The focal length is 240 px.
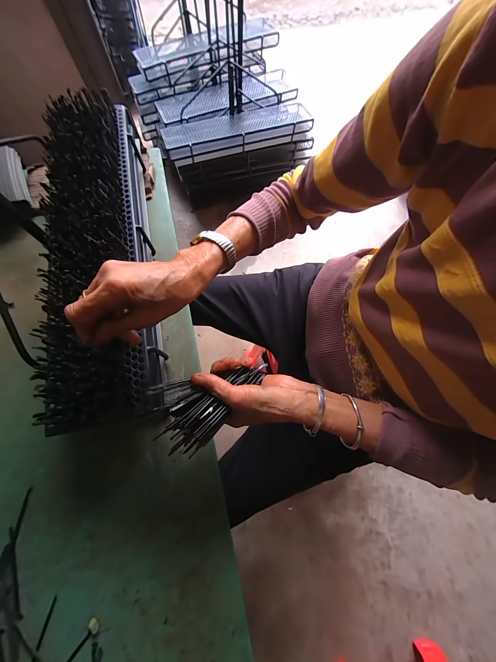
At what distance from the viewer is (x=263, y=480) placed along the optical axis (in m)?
0.464

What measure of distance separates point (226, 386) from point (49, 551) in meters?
0.354

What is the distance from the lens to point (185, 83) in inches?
44.33

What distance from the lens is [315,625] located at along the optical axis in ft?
2.516

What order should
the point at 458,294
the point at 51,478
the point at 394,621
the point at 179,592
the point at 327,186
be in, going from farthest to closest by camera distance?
the point at 394,621 > the point at 51,478 > the point at 179,592 > the point at 327,186 > the point at 458,294

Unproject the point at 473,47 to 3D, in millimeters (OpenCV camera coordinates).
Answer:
(128, -161, 139)

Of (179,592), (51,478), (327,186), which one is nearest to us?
(327,186)

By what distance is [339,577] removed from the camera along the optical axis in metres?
0.811

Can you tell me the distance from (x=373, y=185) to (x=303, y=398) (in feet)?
0.786

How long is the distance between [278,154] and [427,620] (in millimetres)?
1799

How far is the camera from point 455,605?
0.807 metres

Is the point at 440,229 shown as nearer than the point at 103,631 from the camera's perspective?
Yes

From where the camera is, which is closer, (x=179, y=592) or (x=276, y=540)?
(x=179, y=592)

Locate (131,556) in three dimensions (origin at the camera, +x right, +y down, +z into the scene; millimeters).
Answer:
(-160, 309, 336)

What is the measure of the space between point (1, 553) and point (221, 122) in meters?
1.380

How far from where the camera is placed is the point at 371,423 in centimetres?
27.6

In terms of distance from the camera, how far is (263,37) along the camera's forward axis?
1105 mm

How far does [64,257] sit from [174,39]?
1.404 m

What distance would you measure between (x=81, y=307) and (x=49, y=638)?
1.417 ft

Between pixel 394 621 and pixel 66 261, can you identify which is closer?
pixel 66 261

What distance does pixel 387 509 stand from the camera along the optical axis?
0.870 m

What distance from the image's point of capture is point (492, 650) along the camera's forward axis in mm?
769

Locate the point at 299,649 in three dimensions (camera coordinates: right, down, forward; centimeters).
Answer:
(15.5, 95.9, 73.6)
